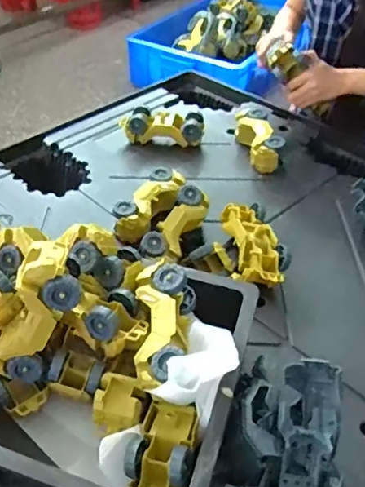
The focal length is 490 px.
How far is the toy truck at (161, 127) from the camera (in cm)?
102.3
